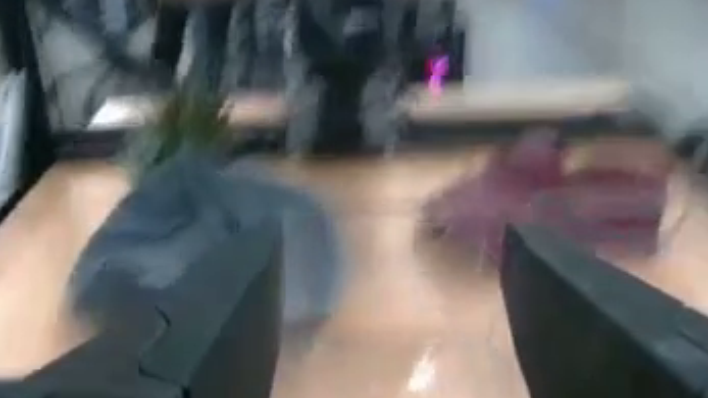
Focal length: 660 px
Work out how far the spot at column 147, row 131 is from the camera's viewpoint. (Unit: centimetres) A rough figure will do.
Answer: 66 cm
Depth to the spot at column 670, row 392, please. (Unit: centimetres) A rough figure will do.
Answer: 7 cm
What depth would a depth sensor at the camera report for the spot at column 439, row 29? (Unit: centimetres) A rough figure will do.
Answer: 62 cm
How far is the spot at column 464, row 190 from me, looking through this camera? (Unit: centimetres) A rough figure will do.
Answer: 60 cm
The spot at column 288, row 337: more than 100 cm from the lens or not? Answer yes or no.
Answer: no
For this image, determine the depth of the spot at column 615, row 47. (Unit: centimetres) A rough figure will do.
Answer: 358 cm
